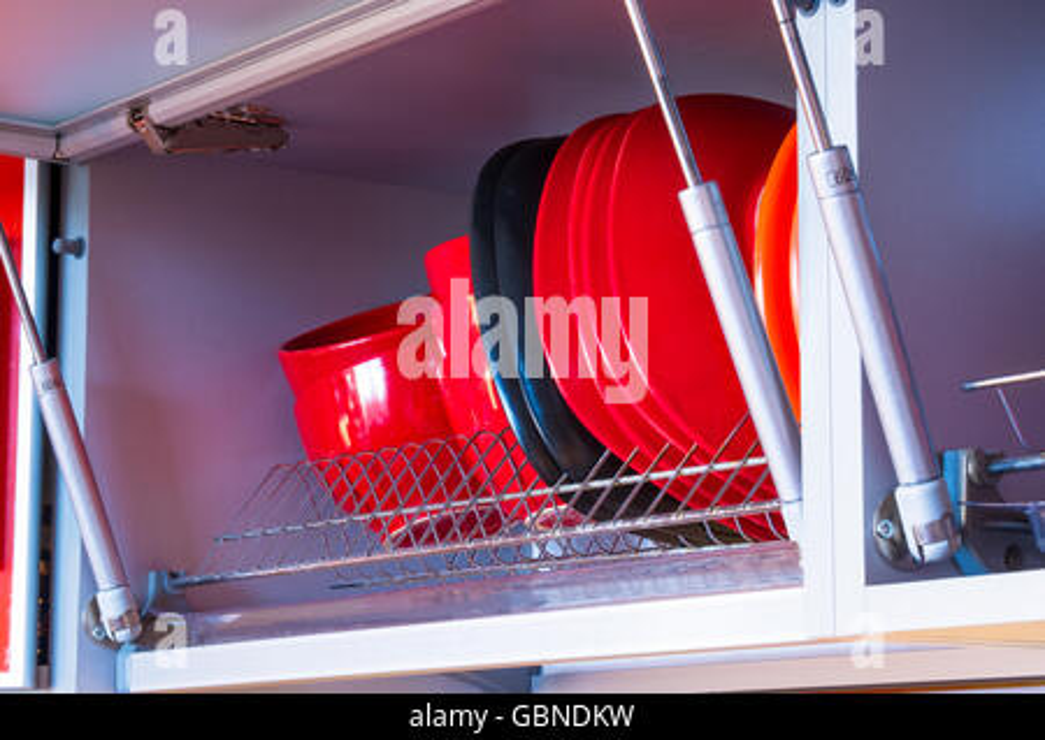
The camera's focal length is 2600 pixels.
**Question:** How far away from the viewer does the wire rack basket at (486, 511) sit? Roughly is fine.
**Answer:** 170 cm

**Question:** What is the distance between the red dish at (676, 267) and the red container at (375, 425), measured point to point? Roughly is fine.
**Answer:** 32 cm

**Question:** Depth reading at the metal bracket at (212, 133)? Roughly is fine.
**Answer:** 178 cm

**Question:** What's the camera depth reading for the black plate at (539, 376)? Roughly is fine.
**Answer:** 158 cm

